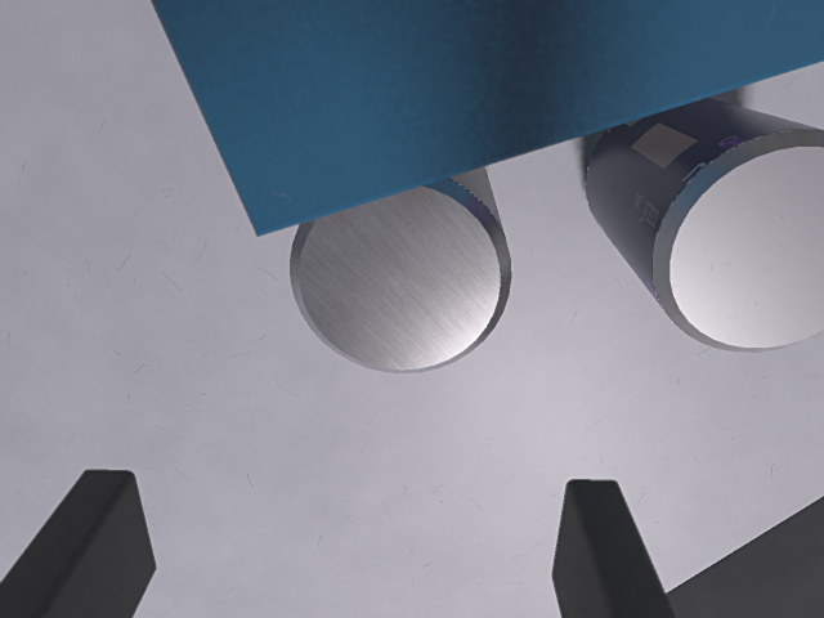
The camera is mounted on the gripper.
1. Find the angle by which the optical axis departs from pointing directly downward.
about 26°
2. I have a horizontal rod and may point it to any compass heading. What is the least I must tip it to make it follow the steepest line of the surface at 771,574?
about 90°
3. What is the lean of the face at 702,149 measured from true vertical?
about 0°
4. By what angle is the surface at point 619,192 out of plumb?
about 0°
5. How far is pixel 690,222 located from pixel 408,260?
about 8.7 cm
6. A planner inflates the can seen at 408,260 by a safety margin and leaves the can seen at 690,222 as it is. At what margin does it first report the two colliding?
about 4.5 cm
